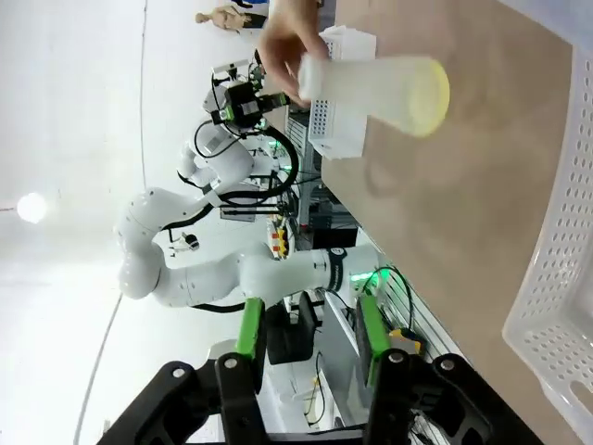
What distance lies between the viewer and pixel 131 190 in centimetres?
447.2

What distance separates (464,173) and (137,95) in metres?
4.74

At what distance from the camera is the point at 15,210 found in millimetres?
3858

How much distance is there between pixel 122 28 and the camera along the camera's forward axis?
3600mm

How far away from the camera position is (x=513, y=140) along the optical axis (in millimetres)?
308

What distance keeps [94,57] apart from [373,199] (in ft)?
15.72

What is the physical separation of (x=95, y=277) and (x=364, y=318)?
4.26 meters

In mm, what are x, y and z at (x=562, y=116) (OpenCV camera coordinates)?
(253, -107, 236)

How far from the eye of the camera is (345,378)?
1.09 meters

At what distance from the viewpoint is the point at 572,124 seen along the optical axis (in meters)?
0.17

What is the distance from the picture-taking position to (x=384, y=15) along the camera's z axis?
0.56m

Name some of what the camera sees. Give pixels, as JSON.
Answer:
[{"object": "flask", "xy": [371, 88]}]

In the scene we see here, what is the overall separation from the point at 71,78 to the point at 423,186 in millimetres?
5024

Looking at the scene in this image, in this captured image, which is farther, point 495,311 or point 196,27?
point 196,27

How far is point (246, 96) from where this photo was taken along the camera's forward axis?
0.61 metres

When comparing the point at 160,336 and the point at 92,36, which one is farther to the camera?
the point at 92,36

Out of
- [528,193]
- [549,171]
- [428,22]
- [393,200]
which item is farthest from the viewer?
[393,200]

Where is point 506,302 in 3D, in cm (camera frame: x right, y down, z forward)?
(23.6, 8.4, 32.4)
